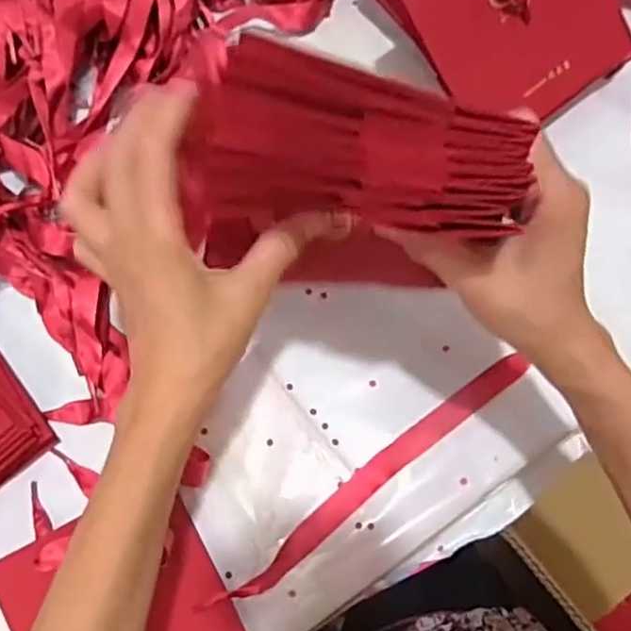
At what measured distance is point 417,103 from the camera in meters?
0.294

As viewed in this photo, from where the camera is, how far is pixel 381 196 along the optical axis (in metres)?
0.300

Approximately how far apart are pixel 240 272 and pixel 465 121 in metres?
0.119

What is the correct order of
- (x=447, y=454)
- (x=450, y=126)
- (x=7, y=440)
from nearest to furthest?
1. (x=450, y=126)
2. (x=7, y=440)
3. (x=447, y=454)

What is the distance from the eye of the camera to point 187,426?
0.314 metres

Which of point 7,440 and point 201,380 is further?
point 7,440

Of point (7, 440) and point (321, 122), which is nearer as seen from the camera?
point (321, 122)

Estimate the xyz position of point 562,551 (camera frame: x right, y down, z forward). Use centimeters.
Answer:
(24.7, 24.0, 66.6)

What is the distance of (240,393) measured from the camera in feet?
1.616

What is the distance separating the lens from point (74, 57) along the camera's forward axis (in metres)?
0.540

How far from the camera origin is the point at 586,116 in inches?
22.18

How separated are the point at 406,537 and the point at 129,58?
0.427m

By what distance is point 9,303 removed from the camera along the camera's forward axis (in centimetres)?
51.2

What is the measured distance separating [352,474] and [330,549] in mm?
55

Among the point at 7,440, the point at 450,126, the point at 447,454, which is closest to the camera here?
the point at 450,126

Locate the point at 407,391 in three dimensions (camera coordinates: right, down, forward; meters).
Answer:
(0.067, 0.059, 0.495)

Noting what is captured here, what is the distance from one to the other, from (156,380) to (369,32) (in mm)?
407

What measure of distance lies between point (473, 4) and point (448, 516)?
1.199ft

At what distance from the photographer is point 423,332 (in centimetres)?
50.8

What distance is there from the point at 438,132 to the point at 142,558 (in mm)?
232

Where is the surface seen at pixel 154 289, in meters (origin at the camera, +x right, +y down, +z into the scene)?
(-0.075, -0.011, 0.308)

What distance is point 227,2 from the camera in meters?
0.602
